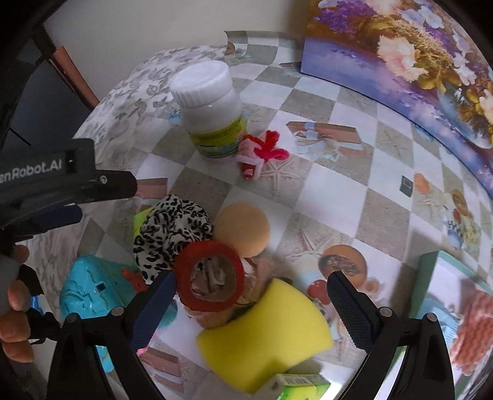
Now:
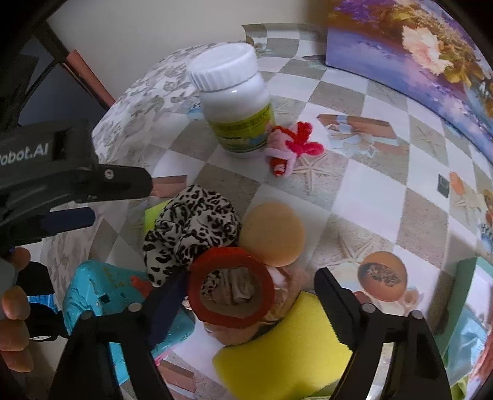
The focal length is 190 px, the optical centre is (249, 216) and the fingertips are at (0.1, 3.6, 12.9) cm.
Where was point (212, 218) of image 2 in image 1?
[192, 220]
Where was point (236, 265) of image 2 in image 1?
[213, 257]
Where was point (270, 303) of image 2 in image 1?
[242, 289]
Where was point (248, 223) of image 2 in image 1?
[221, 220]
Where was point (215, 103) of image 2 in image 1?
[193, 117]
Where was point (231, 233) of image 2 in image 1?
[208, 232]
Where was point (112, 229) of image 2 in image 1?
[99, 228]
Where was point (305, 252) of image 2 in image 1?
[271, 245]
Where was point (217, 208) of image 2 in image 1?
[193, 213]
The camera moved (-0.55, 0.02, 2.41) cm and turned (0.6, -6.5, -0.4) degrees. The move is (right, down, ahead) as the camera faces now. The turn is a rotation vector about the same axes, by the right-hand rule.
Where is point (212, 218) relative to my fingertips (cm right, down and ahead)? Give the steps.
In image 1: (192, 220)
Lens distortion: small
Corrected for the turn = (192, 220) rotated by (-0.6, 6.5, 0.4) degrees = (215, 222)
Parallax in y = 222 − 218 = 4 px, too small to triangulate
Depth ≈ 12.2 cm
Right of the camera = (x − centre x) × depth ÷ focal length = (212 − 249) × 12.2 ÷ 190 = -2.4 cm
Down from the camera = (y − centre y) × depth ÷ focal length = (218 − 216) × 12.2 ÷ 190 = 0.1 cm
Offset = (right, down, depth) − fingertips = (-2.4, 0.1, 12.2) − (0.1, 3.6, 12.9) = (-2.5, -3.5, -0.7) cm
Would the fingertips close on that exact spot? no
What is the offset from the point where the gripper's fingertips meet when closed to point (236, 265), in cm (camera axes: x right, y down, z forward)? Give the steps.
In image 1: (213, 257)
Lens distortion: small
Corrected for the turn = (213, 257) rotated by (-0.6, 6.5, 0.4) degrees = (235, 258)
Parallax in y = 258 − 265 = -7 px, too small to triangulate
Depth ≈ 10.8 cm
Right of the camera = (x − centre x) × depth ÷ focal length = (236 − 249) × 10.8 ÷ 190 = -0.7 cm
Down from the camera = (y − centre y) × depth ÷ focal length = (265 − 216) × 10.8 ÷ 190 = 2.8 cm
Offset = (right, down, depth) − fingertips = (-0.7, 2.8, 10.8) − (0.1, 3.6, 12.9) = (-0.8, -0.8, -2.1) cm
Would the fingertips close on that exact spot? maybe
